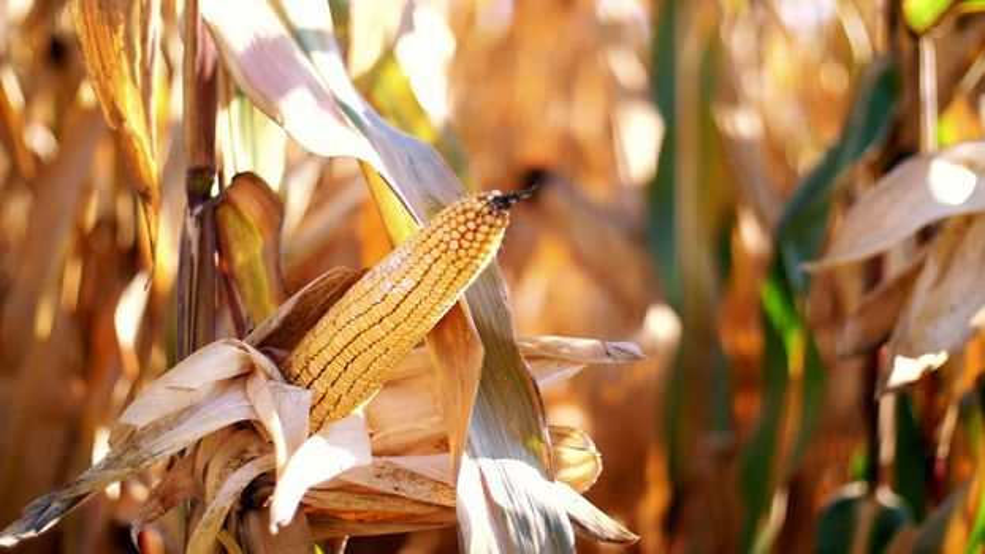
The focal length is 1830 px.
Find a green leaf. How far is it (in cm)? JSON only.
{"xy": [830, 166], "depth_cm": 143.6}
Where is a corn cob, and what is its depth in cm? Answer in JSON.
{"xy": [396, 304], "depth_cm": 87.3}
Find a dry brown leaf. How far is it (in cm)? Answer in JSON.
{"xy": [456, 374], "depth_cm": 92.9}
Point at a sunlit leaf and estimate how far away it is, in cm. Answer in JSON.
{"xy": [252, 244], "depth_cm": 103.0}
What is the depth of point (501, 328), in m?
0.946
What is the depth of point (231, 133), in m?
1.070
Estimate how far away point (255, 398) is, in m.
0.915
